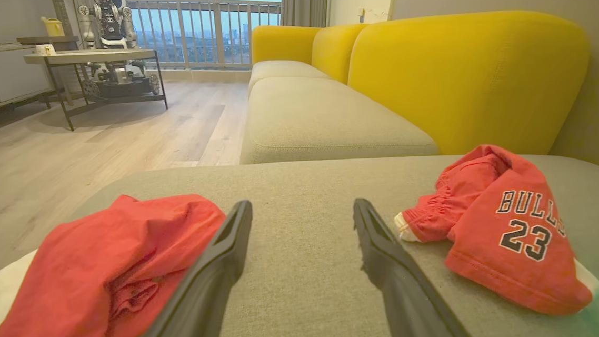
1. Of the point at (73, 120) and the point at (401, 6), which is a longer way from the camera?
the point at (73, 120)
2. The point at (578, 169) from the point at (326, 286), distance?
roughly 61.1 centimetres
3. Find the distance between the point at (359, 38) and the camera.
roughly 131.4 centimetres
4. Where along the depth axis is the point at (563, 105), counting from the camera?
roughly 61.2 centimetres
